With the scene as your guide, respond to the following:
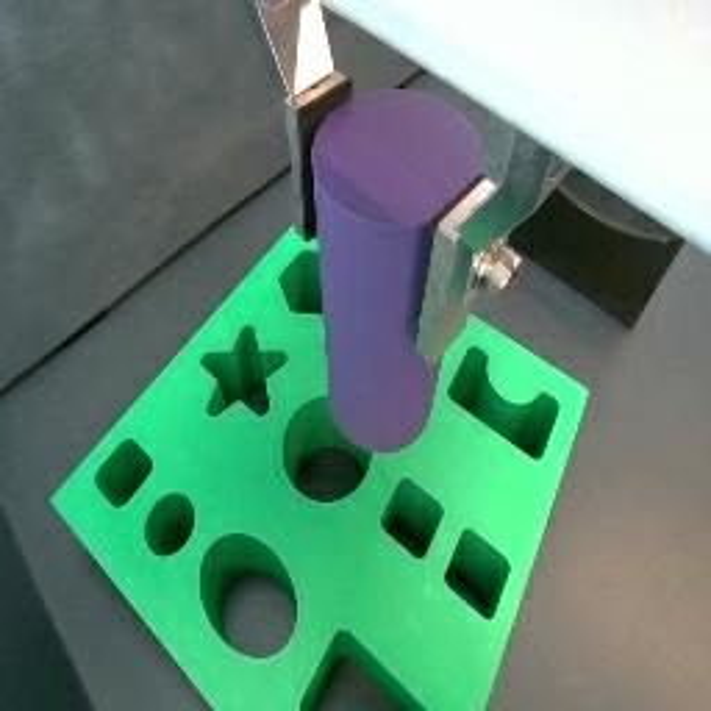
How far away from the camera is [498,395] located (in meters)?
0.273

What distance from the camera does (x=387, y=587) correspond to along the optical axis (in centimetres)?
21.8

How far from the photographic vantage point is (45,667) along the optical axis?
0.232 m

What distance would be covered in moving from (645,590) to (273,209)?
0.375m

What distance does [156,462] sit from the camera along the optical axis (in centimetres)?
25.1

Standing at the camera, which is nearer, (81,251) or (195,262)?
(81,251)

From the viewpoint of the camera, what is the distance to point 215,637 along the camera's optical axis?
208 mm

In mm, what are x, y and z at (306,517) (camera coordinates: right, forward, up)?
(-22, 235, -65)

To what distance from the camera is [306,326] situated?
0.297 metres

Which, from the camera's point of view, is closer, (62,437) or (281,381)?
(281,381)

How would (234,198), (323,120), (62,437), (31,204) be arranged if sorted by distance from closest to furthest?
(323,120)
(62,437)
(31,204)
(234,198)

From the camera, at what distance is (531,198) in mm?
101

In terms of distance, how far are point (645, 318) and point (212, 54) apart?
42.7cm

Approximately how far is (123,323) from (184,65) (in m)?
0.186

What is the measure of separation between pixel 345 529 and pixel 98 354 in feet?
0.794

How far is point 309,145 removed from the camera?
0.145 metres

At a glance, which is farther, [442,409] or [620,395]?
[620,395]

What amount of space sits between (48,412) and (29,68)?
199mm

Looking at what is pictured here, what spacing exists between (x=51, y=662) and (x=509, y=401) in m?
0.286

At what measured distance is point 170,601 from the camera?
0.215m

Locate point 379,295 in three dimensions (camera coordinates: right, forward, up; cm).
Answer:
(1.0, 13.5, 1.5)

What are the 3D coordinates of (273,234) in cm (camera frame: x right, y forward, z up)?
(-7.0, 41.5, 8.8)

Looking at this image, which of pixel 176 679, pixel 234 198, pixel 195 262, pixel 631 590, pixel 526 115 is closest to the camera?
pixel 526 115
